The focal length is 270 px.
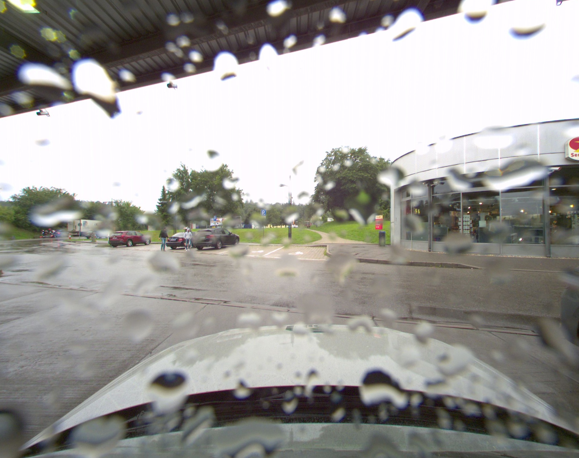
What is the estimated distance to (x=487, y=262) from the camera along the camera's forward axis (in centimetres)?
942

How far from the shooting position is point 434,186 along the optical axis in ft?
49.7

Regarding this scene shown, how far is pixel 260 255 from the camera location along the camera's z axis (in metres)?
15.5

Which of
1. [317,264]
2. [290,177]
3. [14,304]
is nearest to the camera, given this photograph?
[14,304]

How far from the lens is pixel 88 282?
8159mm

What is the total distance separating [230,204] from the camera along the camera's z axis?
5544 cm

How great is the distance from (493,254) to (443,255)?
2.27m

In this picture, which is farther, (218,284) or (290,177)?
(290,177)

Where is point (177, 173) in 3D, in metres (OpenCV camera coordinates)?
(-22.25, -11.05, 54.36)

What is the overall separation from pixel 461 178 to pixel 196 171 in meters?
46.9

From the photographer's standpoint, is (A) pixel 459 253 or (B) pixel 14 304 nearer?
(B) pixel 14 304

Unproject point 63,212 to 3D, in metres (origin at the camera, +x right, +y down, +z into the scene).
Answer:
(-50.41, -3.74, 62.42)

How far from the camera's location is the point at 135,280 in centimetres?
799

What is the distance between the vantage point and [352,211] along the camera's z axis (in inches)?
1966

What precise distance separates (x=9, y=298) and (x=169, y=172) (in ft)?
184

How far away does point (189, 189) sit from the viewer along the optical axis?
186 feet

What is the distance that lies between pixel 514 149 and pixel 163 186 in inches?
1976

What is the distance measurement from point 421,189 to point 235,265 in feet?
40.2

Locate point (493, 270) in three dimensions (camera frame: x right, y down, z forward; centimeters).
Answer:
(664, 134, 828)

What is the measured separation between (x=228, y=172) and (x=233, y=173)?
462 centimetres

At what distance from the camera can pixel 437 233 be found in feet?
44.9

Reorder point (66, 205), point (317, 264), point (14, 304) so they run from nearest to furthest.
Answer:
point (14, 304), point (317, 264), point (66, 205)

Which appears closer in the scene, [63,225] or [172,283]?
[172,283]
